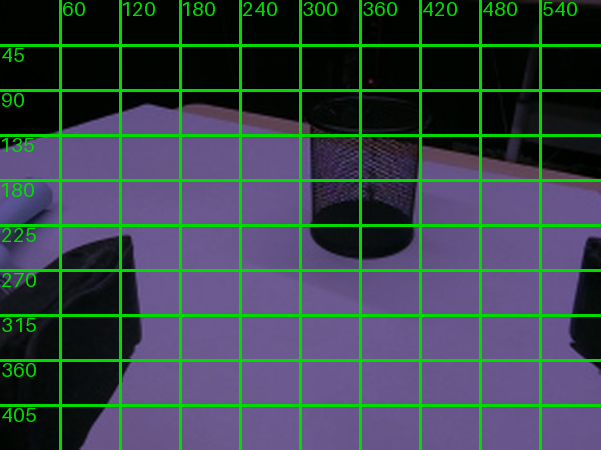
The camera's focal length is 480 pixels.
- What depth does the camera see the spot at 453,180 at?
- 0.47 m
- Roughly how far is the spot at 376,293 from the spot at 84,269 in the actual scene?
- 0.26 m
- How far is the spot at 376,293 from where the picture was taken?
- 0.32 m
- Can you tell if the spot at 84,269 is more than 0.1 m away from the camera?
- no
